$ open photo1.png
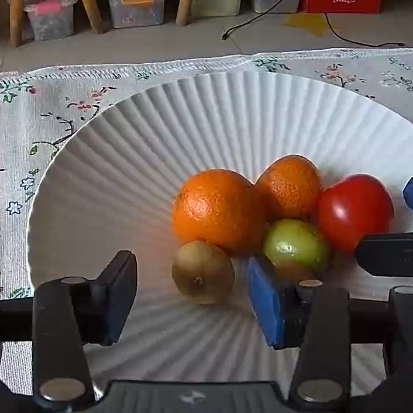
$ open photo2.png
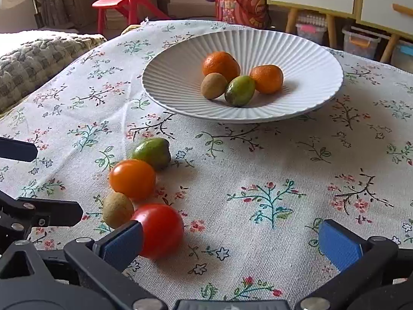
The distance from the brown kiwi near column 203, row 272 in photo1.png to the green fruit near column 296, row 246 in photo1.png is 4.2 cm.
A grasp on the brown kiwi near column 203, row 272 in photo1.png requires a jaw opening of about 2.7 cm.
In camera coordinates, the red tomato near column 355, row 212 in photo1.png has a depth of 17.8 cm.
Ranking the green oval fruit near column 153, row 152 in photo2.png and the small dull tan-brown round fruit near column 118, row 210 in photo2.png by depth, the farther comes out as the green oval fruit.
